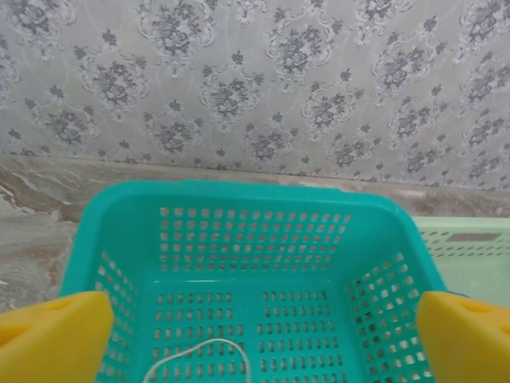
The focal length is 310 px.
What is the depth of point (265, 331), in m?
0.285
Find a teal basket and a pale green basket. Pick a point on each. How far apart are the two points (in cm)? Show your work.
Teal basket: at (312, 277), depth ~ 32.2 cm
Pale green basket: at (468, 247), depth ~ 34.6 cm
Difference across the image ~ 18.0 cm
Depth difference = 34.6 - 32.2 = 2.4 cm
Straight-line distance = sqrt(difference across the image**2 + depth difference**2) = sqrt(18.0**2 + 2.4**2) = 18.2 cm
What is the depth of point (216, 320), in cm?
28.2
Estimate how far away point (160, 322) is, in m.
0.270
